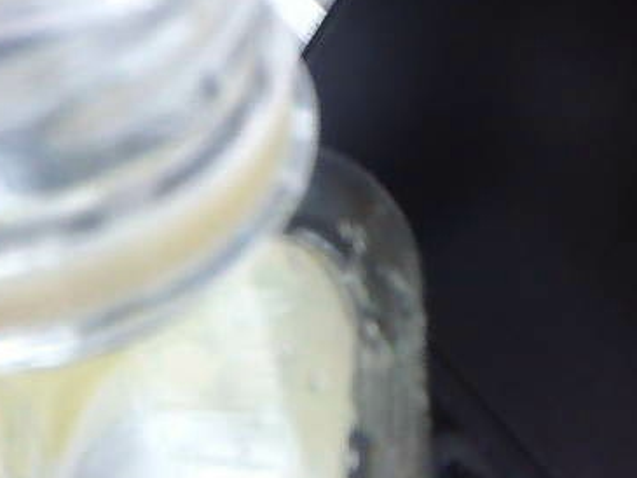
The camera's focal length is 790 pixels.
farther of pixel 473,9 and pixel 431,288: pixel 431,288
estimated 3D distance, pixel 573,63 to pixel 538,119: 2 cm
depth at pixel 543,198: 25 cm
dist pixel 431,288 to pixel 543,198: 5 cm
